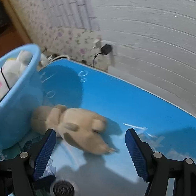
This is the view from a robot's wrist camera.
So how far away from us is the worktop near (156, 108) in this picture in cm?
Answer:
17.2 cm.
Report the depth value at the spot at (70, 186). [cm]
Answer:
12.3 cm.
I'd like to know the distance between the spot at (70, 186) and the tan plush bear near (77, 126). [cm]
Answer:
8.3 cm.
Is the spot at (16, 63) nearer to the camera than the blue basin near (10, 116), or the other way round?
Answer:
The blue basin near (10, 116).
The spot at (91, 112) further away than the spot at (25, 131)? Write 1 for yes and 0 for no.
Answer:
0
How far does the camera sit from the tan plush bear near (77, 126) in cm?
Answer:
13.9 cm.
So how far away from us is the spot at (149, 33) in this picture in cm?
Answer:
46.2 cm.
